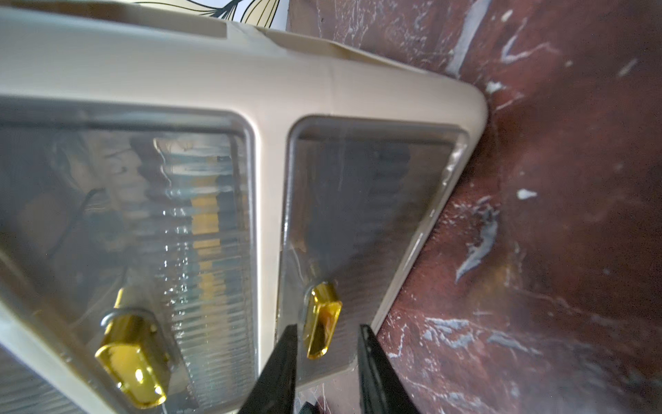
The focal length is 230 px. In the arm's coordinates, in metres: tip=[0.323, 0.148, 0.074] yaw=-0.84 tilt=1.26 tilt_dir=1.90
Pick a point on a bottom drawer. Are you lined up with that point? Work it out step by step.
Bottom drawer: at (376, 215)
Spot straight below the gripper: (448, 309)
Error right in the picture ≈ 0.003 m
Error up in the picture ≈ 0.047 m
Picture right, in the arm's axes = (cos(yaw), sin(yaw)) = (cos(-0.84), sin(-0.84)) = (0.667, -0.745)
Picture up, in the arm's axes = (-sin(yaw), cos(yaw)) = (0.745, 0.667)
Move = error right · picture right + error up · picture up = 0.003 · (0.667, -0.745) + 0.047 · (0.745, 0.667) = (0.037, 0.029) m
Target = tip + move = (0.323, 0.148) + (0.037, 0.029) = (0.360, 0.177) m
Length of the move = √(0.037² + 0.029²) = 0.047 m
Lined up (within 0.02 m)? 0.047 ≥ 0.02, so no
